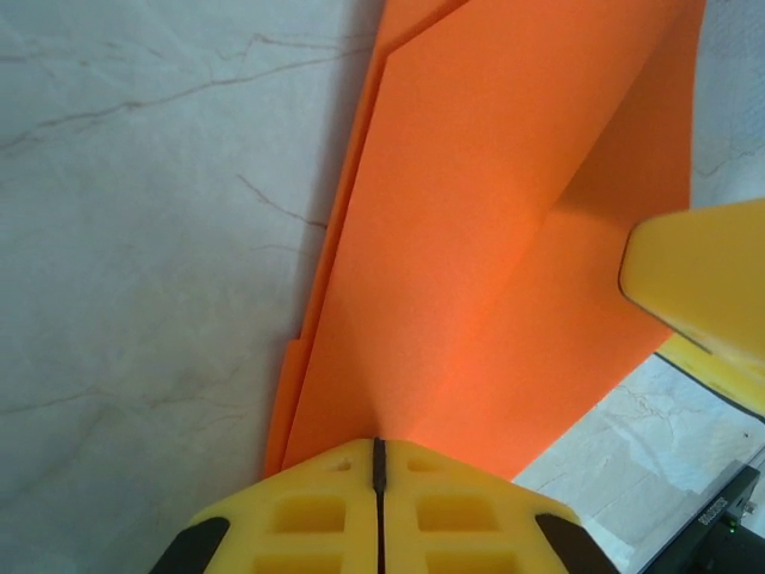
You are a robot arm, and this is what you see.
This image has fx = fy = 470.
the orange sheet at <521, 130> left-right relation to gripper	right
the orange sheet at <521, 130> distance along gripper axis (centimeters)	1.9
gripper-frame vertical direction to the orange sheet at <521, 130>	up
